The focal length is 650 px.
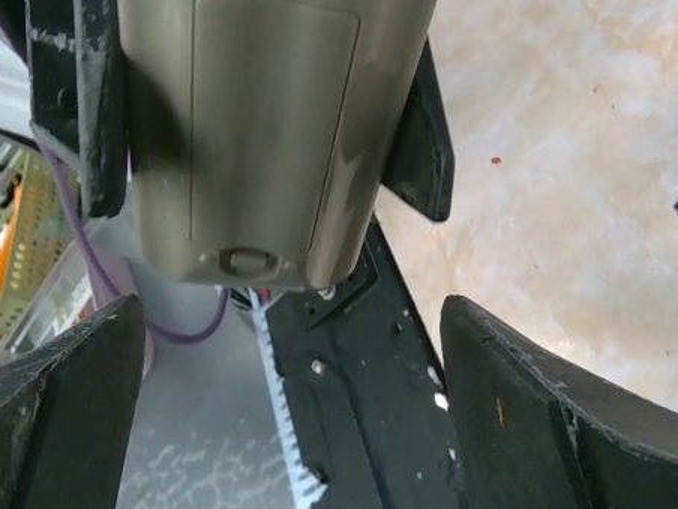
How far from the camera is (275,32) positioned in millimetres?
94

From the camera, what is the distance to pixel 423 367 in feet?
1.29

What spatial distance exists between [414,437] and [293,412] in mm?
101

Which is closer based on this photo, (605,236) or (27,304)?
(605,236)

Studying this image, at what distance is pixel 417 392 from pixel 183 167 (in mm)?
303

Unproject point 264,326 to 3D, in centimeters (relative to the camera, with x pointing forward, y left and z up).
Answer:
(50.6, 5.8, -5.5)

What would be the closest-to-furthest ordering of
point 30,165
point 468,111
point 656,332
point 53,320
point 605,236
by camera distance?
point 656,332 < point 605,236 < point 468,111 < point 53,320 < point 30,165

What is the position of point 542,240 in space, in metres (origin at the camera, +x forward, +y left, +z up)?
(0.369, -0.114, 0.008)

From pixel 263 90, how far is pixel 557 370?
2.48 inches

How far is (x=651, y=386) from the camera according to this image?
0.30 metres

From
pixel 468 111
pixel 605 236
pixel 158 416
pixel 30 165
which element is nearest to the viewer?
pixel 605 236

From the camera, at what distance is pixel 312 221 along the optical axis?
0.13m

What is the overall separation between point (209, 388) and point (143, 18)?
0.46 metres

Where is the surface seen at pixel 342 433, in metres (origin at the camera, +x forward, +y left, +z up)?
(0.414, -0.002, -0.112)

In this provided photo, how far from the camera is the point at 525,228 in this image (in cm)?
37.9

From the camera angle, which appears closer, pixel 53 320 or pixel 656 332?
pixel 656 332

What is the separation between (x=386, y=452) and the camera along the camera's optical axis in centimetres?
39.1

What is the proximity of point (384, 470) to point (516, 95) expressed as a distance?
0.806 feet

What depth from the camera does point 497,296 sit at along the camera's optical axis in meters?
0.38

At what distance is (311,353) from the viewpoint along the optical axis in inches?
18.02

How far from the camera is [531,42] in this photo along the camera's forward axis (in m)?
0.42

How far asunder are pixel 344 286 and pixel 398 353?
2.61 inches

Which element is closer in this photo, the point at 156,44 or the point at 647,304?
the point at 156,44
